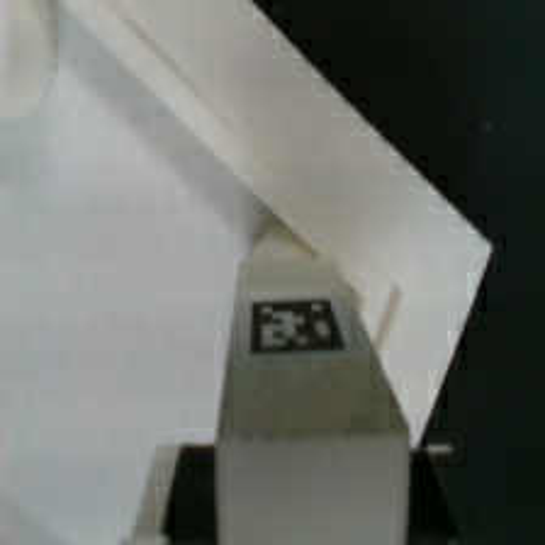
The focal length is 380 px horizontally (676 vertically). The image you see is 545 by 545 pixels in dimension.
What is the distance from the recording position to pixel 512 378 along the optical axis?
156 mm

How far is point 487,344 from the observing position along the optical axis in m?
0.15

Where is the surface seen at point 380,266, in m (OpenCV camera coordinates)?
(0.034, 0.000, 0.124)

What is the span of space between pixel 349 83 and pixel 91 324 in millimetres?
115

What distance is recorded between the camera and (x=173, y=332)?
0.16 metres

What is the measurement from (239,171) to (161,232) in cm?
4.5

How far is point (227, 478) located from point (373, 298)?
0.08m

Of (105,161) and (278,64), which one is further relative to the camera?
(105,161)

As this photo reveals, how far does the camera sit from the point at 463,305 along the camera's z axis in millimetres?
125

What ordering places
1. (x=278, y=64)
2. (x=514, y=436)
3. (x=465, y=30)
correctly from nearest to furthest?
1. (x=278, y=64)
2. (x=465, y=30)
3. (x=514, y=436)

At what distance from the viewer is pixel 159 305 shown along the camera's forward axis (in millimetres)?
155

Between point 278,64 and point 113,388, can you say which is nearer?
point 278,64

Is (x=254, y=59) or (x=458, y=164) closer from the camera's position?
(x=254, y=59)

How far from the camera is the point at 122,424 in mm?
163

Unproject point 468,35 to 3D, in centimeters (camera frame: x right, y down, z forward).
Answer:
(6.9, -4.7, 13.9)

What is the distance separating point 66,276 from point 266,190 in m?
0.09

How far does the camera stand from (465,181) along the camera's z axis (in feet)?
0.48

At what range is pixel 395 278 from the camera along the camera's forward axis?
0.409ft

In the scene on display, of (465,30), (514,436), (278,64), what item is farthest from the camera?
(514,436)

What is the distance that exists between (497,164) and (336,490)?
4.70 inches

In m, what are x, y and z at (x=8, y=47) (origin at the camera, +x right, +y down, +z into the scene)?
(-0.083, -0.039, 0.119)

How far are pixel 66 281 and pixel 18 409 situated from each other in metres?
0.04

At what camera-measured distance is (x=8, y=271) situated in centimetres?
15.5
